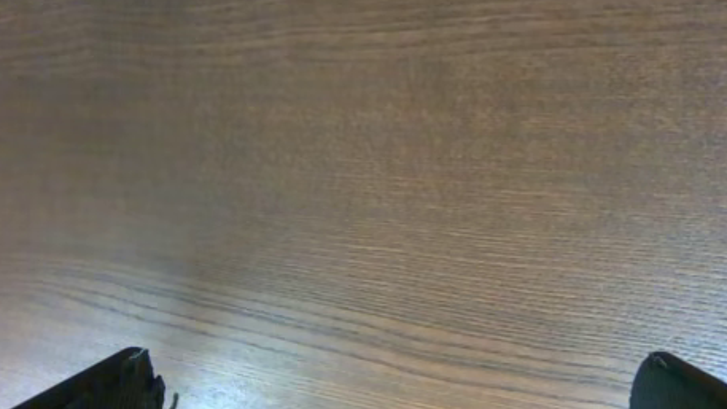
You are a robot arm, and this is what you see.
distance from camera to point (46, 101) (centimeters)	37.0
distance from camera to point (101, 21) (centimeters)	33.8
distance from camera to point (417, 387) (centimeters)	28.6
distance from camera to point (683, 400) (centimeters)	7.8
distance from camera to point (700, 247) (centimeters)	21.6
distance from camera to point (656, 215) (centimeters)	22.1
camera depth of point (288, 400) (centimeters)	32.5
